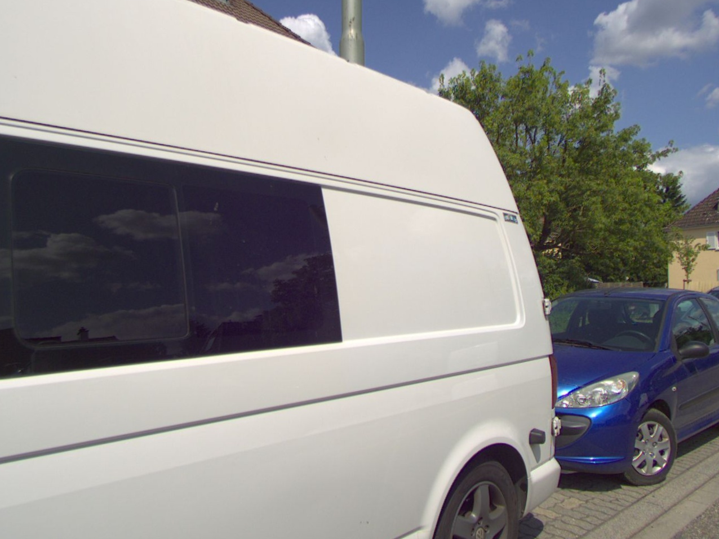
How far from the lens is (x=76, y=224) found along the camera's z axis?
1554mm

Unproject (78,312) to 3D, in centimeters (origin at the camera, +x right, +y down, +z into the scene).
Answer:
(-79, 12, 152)

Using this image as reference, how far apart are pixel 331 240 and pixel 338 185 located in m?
0.20

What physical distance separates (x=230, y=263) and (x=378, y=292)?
58 cm

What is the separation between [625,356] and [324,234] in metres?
3.35

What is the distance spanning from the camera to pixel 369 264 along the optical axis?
6.99ft

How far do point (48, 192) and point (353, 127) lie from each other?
1.19 m

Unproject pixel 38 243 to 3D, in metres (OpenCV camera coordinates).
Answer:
(-0.83, -0.07, 1.40)

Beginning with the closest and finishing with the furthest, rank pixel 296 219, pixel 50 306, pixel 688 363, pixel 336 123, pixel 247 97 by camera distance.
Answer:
pixel 50 306
pixel 247 97
pixel 296 219
pixel 336 123
pixel 688 363

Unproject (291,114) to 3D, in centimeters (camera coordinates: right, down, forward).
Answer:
(-24, -52, 195)

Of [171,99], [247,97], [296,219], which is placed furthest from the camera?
[296,219]

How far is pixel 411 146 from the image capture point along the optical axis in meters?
2.58

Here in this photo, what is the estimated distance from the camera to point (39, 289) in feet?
4.77

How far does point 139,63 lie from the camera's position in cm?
161

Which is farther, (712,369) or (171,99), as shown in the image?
(712,369)

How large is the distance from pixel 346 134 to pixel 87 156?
1.01 m

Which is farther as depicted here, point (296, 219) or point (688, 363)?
point (688, 363)

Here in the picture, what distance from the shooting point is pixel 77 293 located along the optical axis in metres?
1.47

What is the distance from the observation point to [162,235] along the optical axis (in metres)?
1.59

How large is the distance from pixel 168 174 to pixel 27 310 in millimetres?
552

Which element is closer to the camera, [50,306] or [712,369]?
[50,306]

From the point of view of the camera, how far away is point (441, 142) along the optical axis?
2761 mm

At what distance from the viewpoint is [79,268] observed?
5.08 ft
